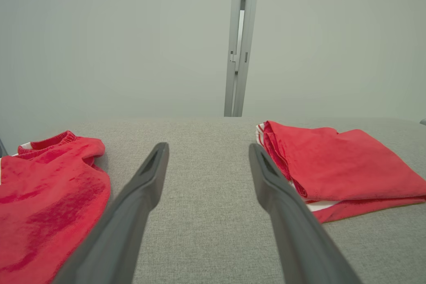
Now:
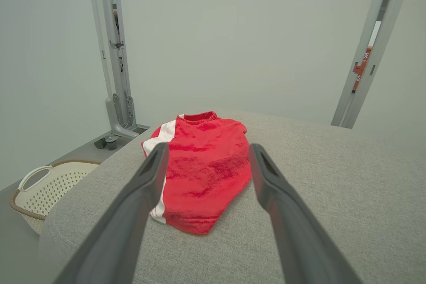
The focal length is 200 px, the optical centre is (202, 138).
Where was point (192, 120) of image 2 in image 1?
[40, 148]
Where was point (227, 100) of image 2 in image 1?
[117, 106]
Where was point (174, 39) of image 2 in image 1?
[31, 42]
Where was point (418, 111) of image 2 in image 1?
[287, 89]
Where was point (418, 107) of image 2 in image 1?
[286, 85]
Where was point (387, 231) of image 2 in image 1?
[252, 230]
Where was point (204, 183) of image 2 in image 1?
[23, 249]
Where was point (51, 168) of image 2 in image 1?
out of view
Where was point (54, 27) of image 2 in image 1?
out of view
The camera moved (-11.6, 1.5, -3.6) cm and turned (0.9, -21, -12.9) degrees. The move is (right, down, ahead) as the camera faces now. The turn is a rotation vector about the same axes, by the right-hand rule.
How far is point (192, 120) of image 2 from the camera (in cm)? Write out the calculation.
Match in image 1: (40, 148)
Lens distortion: too large to triangulate
Depth by eye ≈ 45.6 cm
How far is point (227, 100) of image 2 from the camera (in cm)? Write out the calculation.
Match in image 1: (117, 106)
Lens distortion: small
With the camera's turn undone = (117, 106) rotated by (-0.9, 21, 12.9) degrees = (202, 103)
Parallax in x = 202 - 227 = -25 px
Pixels from centre = 202 - 202 = 0 px
Depth = (focal length · move right - pixels from centre · move ahead) / parallax = (200 · (-11.6) - 0 · (-3.6)) / (-25) = (-2320 - 0) / (-25) = -2320 / (-25) = 92.8 cm
